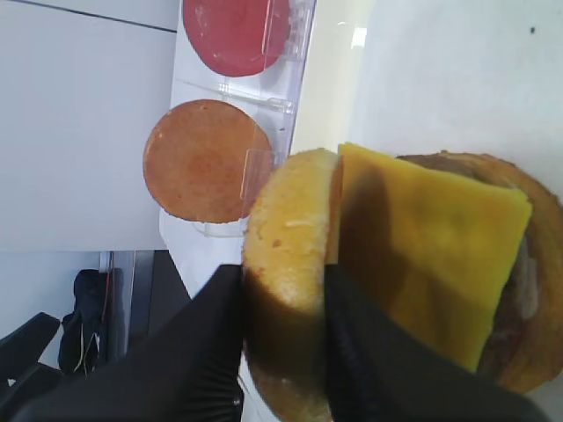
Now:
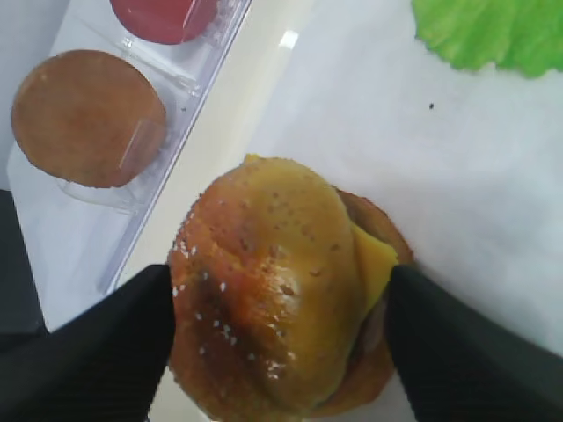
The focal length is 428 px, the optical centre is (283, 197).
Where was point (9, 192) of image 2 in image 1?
[166, 251]
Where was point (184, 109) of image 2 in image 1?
[282, 129]
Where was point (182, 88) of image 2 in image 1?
[276, 110]
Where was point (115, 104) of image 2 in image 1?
[223, 142]
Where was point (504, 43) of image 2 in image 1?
out of view
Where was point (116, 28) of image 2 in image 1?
[210, 77]
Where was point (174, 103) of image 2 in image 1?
[273, 126]
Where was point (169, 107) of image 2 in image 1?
[269, 132]
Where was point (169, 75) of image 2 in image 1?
[262, 101]
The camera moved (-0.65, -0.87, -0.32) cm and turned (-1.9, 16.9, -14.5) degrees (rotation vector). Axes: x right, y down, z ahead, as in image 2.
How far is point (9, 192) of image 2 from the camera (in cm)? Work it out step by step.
In image 1: (166, 251)
Lens distortion: small
Without the rotation = (166, 251) rotated by (1.9, -16.9, 14.5) degrees = (5, 191)
Shift in x = 5 − 9 = -4 px, too small to triangulate
Depth ≈ 72.6 cm
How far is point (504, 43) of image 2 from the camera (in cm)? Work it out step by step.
In image 1: out of view, so can't triangulate
Depth ≈ 16.1 cm
